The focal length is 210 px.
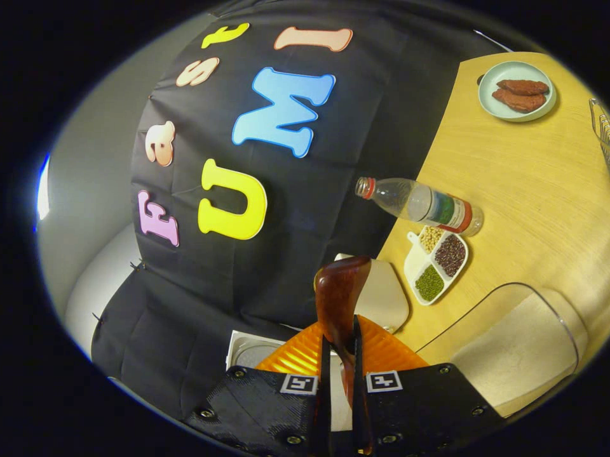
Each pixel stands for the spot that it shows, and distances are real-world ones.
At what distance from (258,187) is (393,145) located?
0.500m

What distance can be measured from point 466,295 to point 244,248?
0.789m

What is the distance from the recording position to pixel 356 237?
2.474ft

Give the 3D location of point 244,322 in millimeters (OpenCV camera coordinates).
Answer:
(-361, 593, 1010)

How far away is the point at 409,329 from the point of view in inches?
14.82

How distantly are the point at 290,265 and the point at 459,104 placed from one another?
2.932 feet

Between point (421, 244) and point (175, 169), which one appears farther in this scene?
point (175, 169)

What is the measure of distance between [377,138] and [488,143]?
376mm

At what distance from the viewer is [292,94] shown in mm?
546

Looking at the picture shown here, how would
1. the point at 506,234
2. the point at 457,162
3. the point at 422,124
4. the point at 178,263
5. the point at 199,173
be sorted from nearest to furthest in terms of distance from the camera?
the point at 506,234 → the point at 457,162 → the point at 422,124 → the point at 199,173 → the point at 178,263

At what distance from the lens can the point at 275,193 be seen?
0.728m

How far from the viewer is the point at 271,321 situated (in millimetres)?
988

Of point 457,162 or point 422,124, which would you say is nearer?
point 457,162

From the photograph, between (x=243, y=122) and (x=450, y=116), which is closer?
(x=450, y=116)

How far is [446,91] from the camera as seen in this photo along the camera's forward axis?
402 millimetres

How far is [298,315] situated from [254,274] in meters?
0.328

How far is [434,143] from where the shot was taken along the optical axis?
464 millimetres

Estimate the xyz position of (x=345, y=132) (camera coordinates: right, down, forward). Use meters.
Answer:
(0.117, -0.349, 0.582)

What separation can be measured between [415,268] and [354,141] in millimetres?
471

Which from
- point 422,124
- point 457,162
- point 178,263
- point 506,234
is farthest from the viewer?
point 178,263

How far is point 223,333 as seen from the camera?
3.155ft

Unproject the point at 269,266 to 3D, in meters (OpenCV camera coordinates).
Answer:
(-0.155, 0.182, 0.858)

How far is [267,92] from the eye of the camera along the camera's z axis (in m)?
0.554
